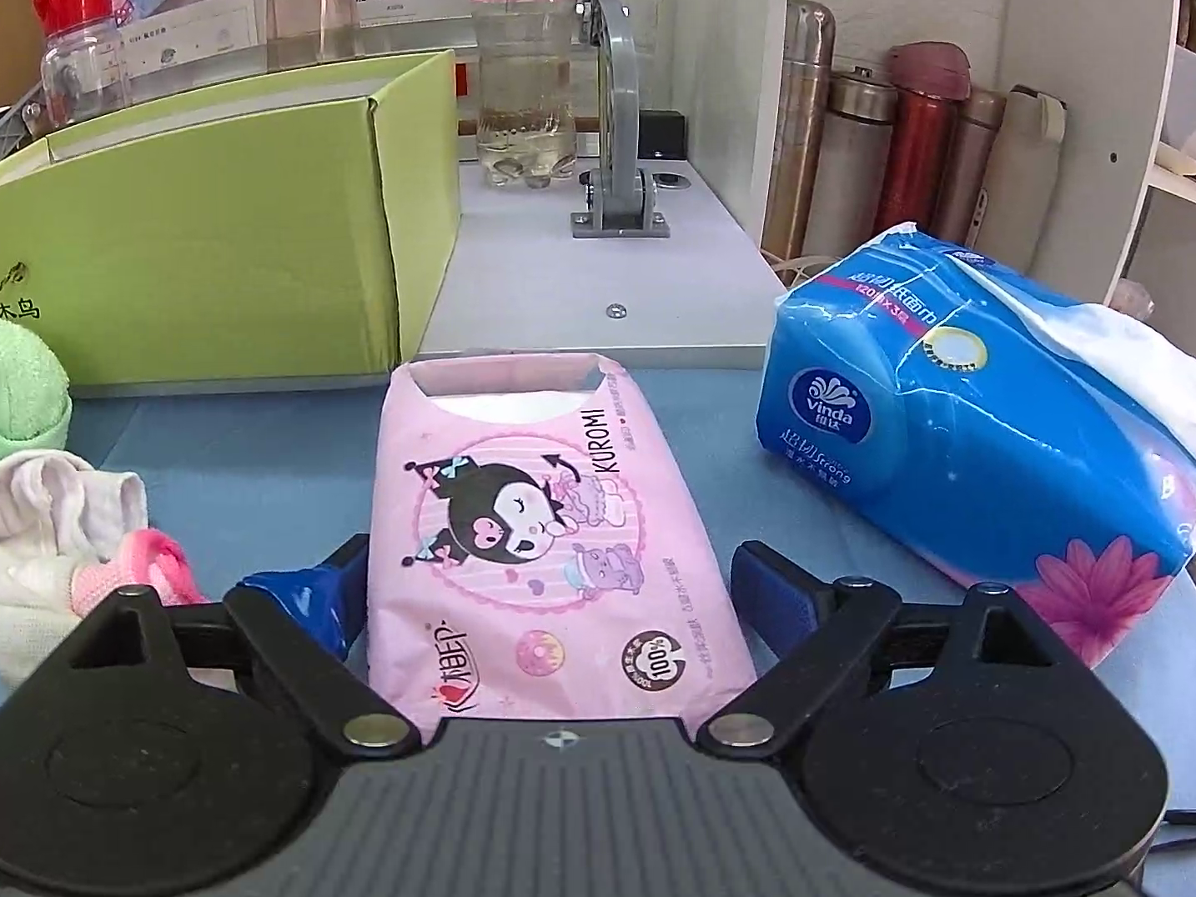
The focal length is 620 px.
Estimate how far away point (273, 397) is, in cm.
21.3
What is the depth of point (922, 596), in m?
0.144
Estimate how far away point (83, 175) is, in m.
0.150
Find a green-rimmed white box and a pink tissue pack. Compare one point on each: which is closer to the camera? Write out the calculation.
Green-rimmed white box: pixel (265, 231), depth ≈ 16.8 cm
Pink tissue pack: pixel (543, 566), depth ≈ 10.8 cm
Compare the depths: 10.8 < 16.8
Answer: pink tissue pack
